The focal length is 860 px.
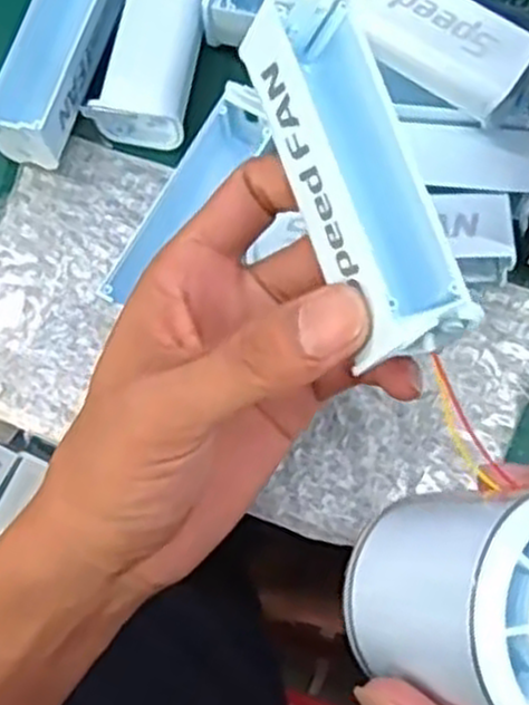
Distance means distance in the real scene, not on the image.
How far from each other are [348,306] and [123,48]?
0.198 metres

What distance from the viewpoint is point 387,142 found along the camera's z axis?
236 millimetres

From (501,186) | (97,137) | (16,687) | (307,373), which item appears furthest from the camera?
(97,137)

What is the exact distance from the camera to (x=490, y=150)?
33.1 centimetres

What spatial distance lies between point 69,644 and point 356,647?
0.115 m

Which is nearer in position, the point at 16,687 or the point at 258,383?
the point at 258,383

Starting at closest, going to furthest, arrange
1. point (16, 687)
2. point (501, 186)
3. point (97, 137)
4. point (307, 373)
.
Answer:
point (307, 373) → point (16, 687) → point (501, 186) → point (97, 137)

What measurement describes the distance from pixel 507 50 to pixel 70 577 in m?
0.235

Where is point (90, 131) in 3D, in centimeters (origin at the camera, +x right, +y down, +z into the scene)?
(-7.4, -9.5, 37.2)

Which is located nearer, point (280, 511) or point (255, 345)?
point (255, 345)

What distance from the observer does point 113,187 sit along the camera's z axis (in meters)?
0.363

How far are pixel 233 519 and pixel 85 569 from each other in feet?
0.170

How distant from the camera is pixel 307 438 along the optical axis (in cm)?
32.7

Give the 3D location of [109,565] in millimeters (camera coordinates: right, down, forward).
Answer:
(-48, 66, 270)

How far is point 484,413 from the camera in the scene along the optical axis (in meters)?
0.328

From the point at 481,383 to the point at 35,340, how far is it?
177 mm

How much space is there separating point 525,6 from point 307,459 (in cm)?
19.4

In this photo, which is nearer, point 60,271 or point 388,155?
point 388,155

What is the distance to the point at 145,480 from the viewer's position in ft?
0.796

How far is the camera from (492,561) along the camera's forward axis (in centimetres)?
18.9

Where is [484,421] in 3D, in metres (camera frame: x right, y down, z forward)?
(0.085, 0.026, 0.327)

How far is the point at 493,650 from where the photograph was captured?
0.184 metres

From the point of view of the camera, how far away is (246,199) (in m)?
0.277
